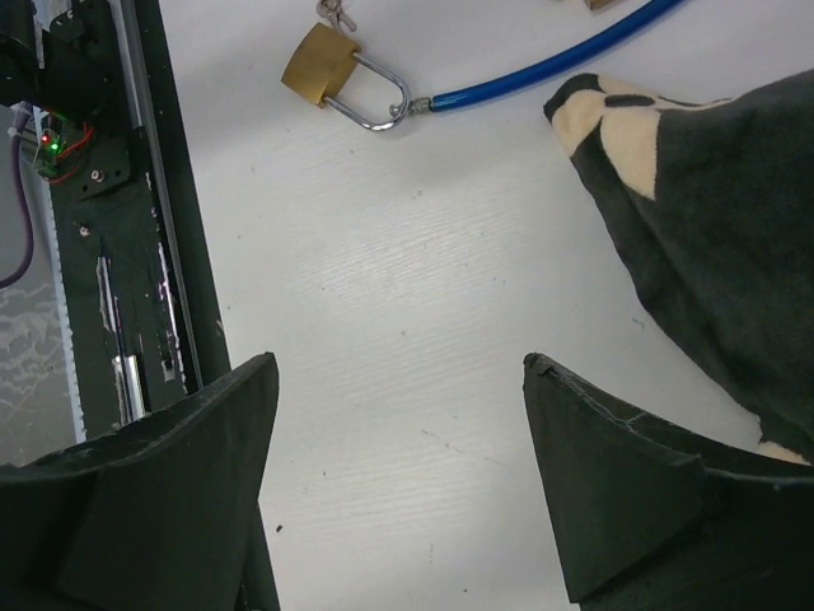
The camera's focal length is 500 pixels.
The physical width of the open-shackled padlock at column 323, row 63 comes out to 4.7 centimeters.
